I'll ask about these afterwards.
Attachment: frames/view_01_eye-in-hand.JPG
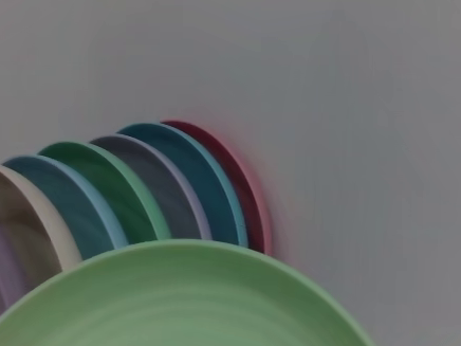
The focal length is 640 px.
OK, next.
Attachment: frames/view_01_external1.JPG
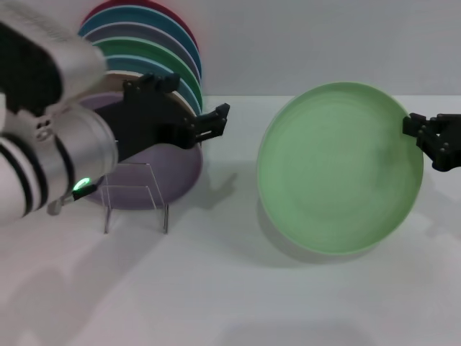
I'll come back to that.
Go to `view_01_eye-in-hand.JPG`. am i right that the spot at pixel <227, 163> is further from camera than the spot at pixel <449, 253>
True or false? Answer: True.
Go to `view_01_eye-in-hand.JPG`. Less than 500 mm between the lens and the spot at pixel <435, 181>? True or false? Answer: True.
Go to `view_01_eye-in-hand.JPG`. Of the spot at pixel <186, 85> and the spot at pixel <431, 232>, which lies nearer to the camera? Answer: spot at pixel <431, 232>
